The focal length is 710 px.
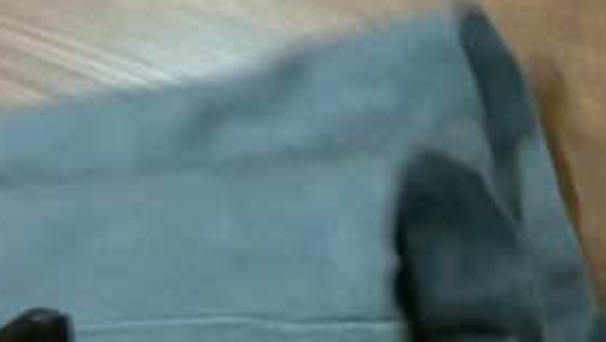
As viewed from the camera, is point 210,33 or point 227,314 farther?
point 210,33

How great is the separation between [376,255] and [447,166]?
0.034 metres

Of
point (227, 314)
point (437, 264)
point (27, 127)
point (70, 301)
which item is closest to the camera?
point (437, 264)

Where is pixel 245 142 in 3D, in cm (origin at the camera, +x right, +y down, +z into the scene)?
(-1.9, -1.0, 23.9)

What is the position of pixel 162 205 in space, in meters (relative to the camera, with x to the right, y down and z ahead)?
(-0.047, 0.011, 0.244)

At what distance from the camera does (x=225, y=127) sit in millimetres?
243

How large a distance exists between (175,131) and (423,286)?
0.103 metres

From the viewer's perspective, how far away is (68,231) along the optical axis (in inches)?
10.03

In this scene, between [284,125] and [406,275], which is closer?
[406,275]

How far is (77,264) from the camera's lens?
0.250m

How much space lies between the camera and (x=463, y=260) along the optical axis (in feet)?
0.652

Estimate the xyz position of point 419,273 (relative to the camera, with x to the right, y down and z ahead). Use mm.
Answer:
(33, 28, 204)

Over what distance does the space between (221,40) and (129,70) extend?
3.9 cm

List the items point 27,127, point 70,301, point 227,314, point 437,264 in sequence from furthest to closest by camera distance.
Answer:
1. point 27,127
2. point 70,301
3. point 227,314
4. point 437,264

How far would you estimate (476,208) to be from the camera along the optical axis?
7.88 inches

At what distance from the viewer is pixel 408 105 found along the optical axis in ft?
0.721

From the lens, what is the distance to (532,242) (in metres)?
0.194

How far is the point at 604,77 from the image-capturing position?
0.200 m

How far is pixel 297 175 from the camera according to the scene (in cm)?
22.8

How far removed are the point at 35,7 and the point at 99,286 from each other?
0.415 feet

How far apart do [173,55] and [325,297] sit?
0.108 meters

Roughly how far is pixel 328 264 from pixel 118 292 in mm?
73

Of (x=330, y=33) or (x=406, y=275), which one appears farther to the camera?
(x=330, y=33)
